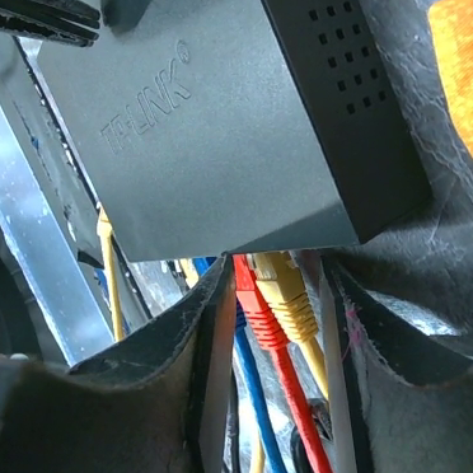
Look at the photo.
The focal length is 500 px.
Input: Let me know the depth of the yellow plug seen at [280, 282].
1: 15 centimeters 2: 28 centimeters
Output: 1: 15 centimeters
